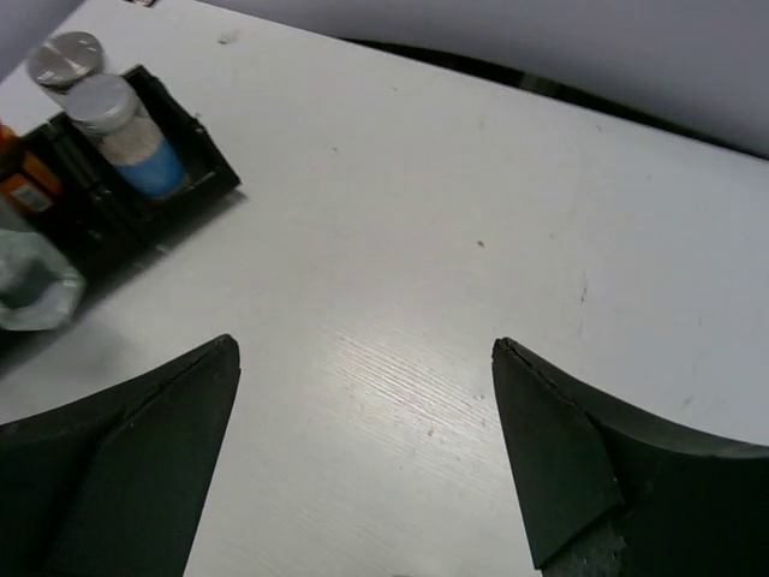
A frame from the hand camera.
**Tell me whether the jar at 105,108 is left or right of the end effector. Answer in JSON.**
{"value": "left"}

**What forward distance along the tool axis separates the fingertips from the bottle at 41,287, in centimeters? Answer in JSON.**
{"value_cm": 14.3}

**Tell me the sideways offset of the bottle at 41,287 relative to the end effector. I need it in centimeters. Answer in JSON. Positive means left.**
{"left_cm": 25.4}

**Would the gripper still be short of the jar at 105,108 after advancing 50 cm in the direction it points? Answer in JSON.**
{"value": false}

